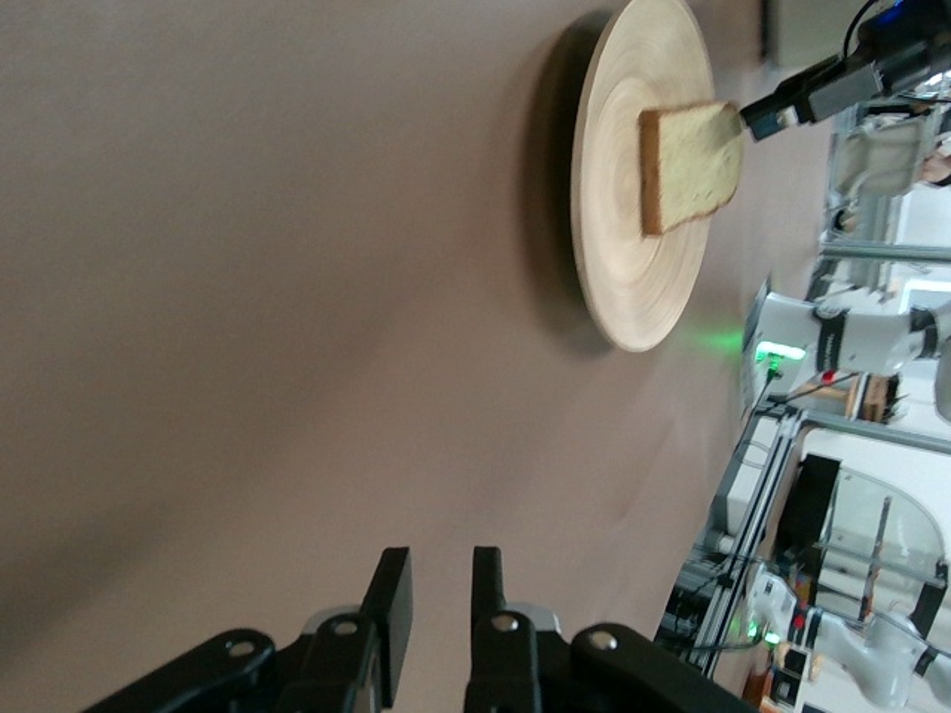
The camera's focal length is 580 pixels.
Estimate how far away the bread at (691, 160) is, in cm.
54.9
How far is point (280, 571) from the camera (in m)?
0.29
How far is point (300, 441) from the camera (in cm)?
28.8
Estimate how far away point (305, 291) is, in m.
0.28
